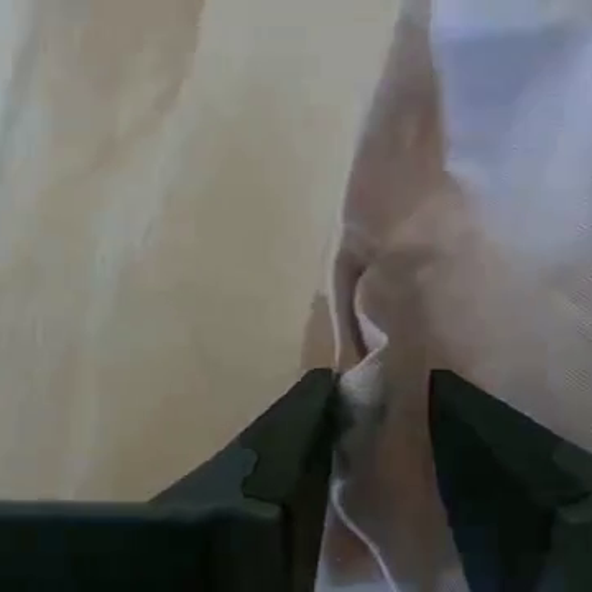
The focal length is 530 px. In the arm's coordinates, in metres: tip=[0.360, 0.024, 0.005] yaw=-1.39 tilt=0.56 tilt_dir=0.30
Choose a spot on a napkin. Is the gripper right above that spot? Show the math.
Napkin: pixel (369, 354)
Going straight down, the gripper lands at: (380, 394)
Error right in the picture ≈ -0.002 m
Error up in the picture ≈ 0.009 m
Picture right, in the arm's axes = (cos(yaw), sin(yaw)) = (cos(-1.39), sin(-1.39)) = (0.180, -0.984)
Picture up, in the arm's axes = (-sin(yaw), cos(yaw)) = (0.984, 0.180)
Move = error right × picture right + error up × picture up = -0.002 × (0.180, -0.984) + 0.009 × (0.984, 0.180) = (0.008, 0.004) m
New position = tip + move = (0.360, 0.024) + (0.008, 0.004) = (0.368, 0.028) m
Distance to move = √(0.008² + 0.004²) = 0.009 m
Lined up (within 0.02 m)? 0.009 < 0.02, so yes
